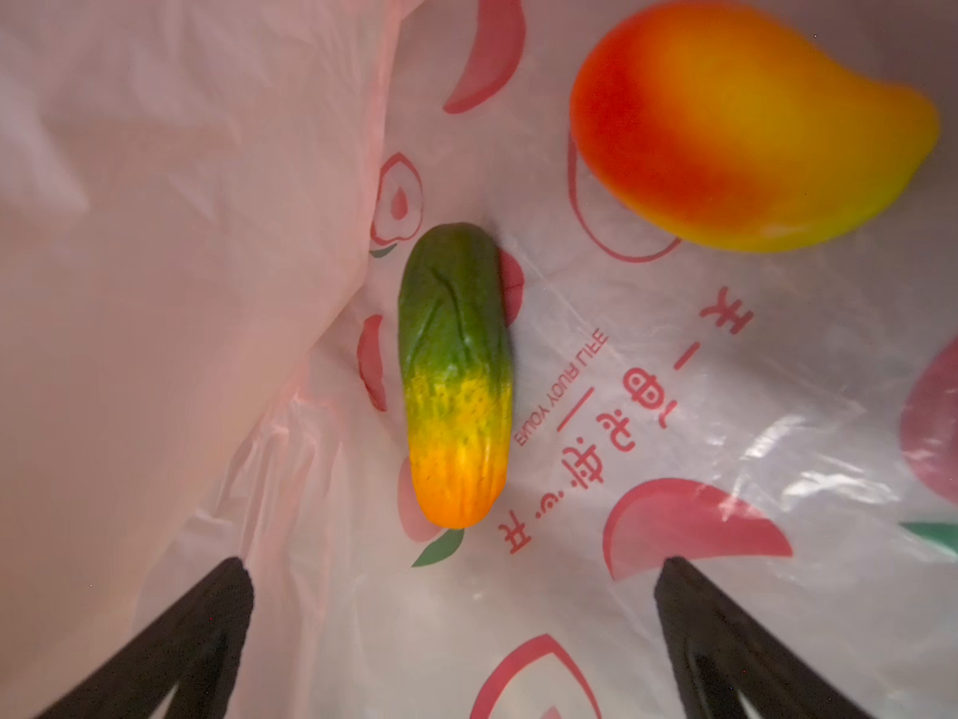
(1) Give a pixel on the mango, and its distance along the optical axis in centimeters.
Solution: 750,126, 10.9 cm
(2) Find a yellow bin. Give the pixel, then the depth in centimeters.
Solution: I can't answer that: there isn't a yellow bin in the photo.
